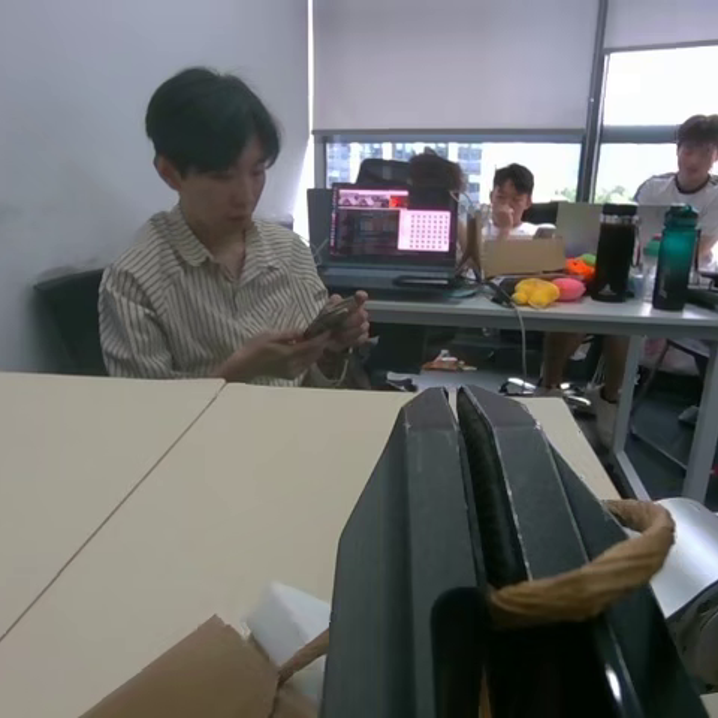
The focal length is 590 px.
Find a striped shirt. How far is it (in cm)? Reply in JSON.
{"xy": [174, 313], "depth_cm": 99.2}
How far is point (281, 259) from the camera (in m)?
1.14
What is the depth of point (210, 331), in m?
1.02
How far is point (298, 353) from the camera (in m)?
0.91
